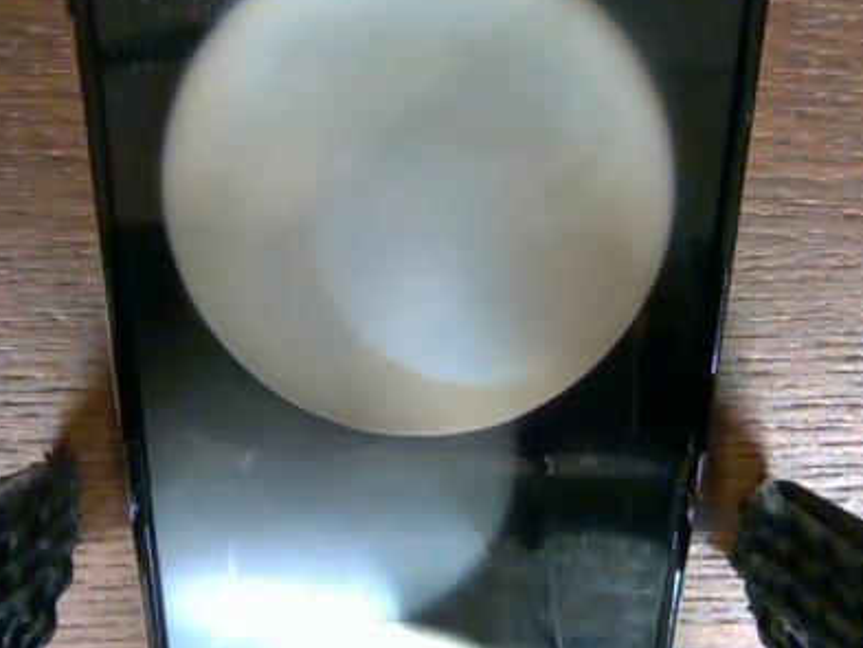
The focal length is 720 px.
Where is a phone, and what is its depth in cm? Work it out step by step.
Position in the image: (517, 543)
Endpoints: (104, 259), (730, 259)
Span in the image = 730 - 104 = 626 px
Physical span: about 7.6 cm
Distance from the camera = focal length * physical span / span in the image = 720 * 7.6 / 626 = 8.7 cm
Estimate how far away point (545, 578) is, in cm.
9.6
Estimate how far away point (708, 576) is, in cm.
10.2
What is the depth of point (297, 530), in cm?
9.4
